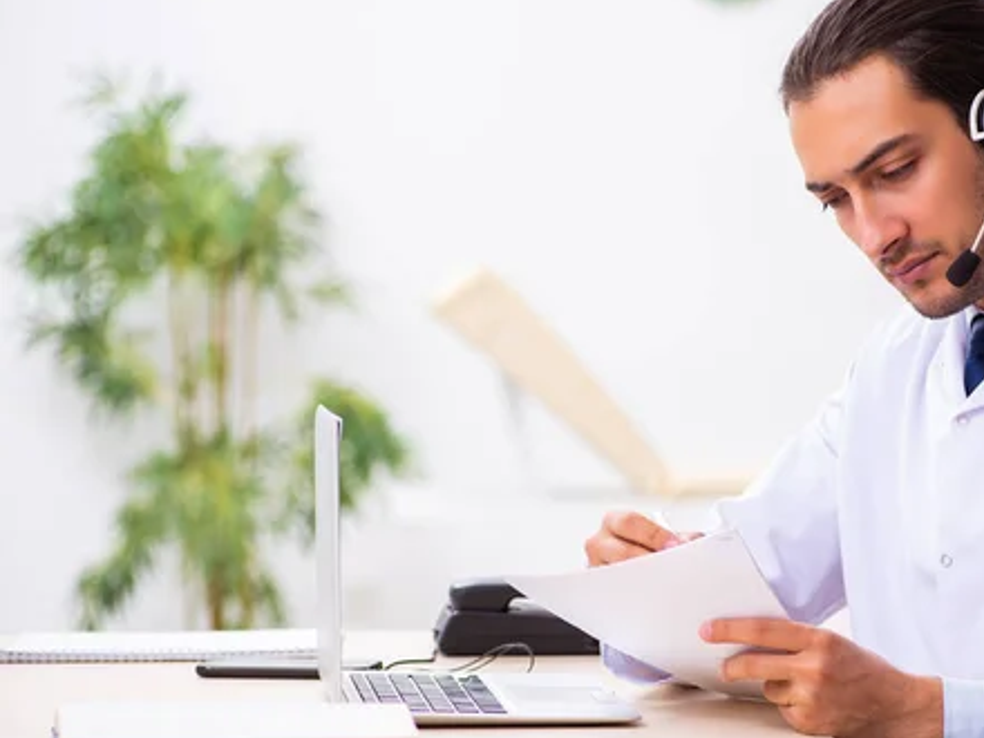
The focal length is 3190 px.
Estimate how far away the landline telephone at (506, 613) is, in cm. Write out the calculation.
Opposite edges: (435, 644), (598, 642)
Real size across the line of sight ≈ 15.3 cm
Size in the image = sqrt((598 - 435)^2 + (644 - 642)^2) = 163 px
Distance from the camera = focal length * real size / size in the image = 3190 * 15.3 / 163 = 299.4 cm
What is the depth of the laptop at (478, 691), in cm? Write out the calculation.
Opposite edges: (317, 409), (636, 720)
Real size across the line of sight ≈ 37.1 cm
Size in the image = sqrt((636 - 317)^2 + (720 - 409)^2) = 446 px
Distance from the camera = focal length * real size / size in the image = 3190 * 37.1 / 446 = 265.4 cm
